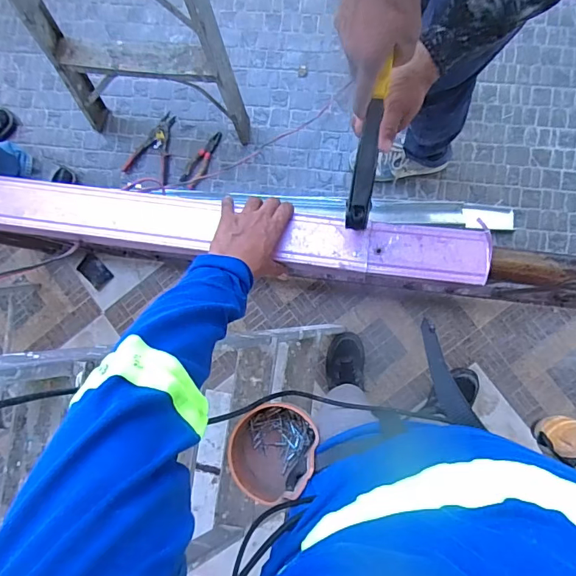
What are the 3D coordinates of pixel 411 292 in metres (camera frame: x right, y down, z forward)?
(0.378, 0.014, 1.396)

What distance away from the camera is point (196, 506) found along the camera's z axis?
1439 mm

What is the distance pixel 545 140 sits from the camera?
137.3 cm

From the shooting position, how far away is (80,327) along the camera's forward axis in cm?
152.2

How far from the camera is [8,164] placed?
138.5 cm

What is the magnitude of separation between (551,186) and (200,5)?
1093mm

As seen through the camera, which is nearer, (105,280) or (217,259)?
(217,259)

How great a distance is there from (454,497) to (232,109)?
3.991ft

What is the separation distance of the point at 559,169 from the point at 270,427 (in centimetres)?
125.0

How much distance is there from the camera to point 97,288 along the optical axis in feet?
5.010

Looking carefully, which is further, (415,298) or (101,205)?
(415,298)

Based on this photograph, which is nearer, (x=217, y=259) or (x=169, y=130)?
(x=217, y=259)

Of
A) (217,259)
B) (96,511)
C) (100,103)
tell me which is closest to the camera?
(96,511)

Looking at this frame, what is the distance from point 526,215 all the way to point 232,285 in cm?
117.9

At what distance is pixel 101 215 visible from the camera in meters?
0.656

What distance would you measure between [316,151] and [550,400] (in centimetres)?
102.7

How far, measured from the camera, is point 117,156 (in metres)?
1.525

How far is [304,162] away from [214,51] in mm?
450

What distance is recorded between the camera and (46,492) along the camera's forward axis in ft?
0.794

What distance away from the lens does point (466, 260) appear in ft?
1.991

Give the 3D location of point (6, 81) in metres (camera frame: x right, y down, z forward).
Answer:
(-0.980, -0.718, 1.587)

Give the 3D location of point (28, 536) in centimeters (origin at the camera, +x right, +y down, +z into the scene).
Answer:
(-12.6, 12.0, 22.0)

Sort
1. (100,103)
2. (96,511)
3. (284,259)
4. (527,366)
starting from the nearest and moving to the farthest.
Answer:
(96,511), (284,259), (527,366), (100,103)
